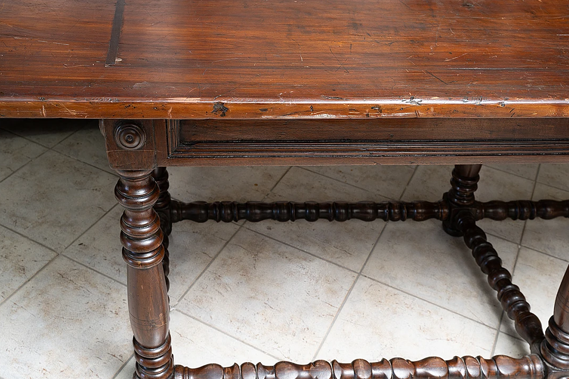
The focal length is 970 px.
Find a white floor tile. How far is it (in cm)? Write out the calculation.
Location: (270, 296)
Endpoints: (194, 284), (338, 306)
Apparent span = √((338 − 194)² + (306 − 284)²) = 146 px
Real span ≈ 36.4 cm
Distance = focal length × real span ÷ apparent span = 970 × 36.4 ÷ 146 = 241.8 cm
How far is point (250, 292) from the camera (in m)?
2.436
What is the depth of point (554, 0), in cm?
208.0
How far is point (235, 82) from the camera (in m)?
1.766
